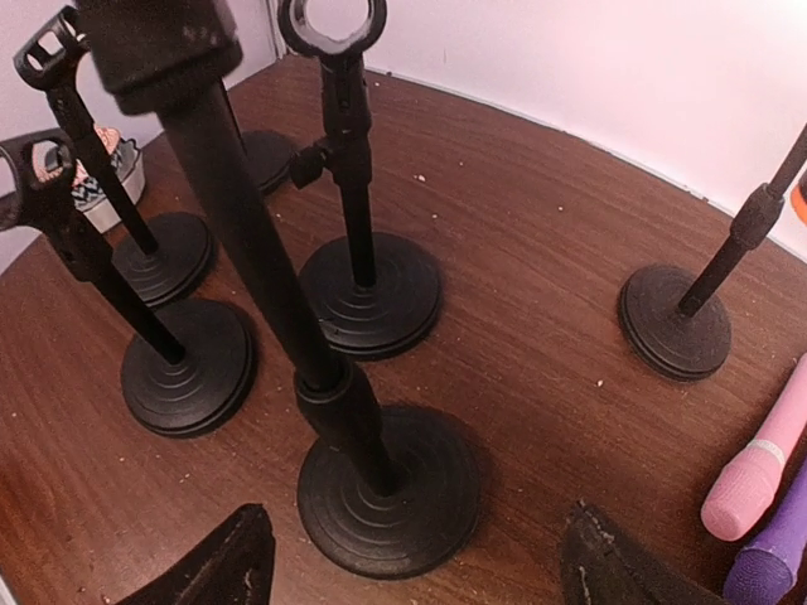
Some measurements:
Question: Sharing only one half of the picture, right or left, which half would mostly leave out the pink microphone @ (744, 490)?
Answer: Left

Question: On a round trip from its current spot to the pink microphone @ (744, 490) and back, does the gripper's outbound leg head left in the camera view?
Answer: No

